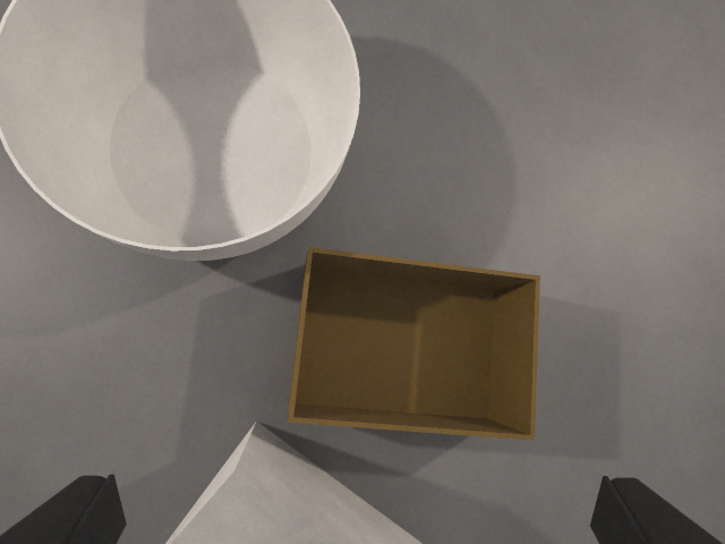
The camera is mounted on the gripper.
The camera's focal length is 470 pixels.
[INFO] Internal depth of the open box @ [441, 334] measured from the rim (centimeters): 4
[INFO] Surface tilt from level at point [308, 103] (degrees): 61
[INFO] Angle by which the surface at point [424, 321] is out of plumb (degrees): 90
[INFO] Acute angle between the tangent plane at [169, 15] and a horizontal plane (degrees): 73
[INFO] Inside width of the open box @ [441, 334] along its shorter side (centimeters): 7
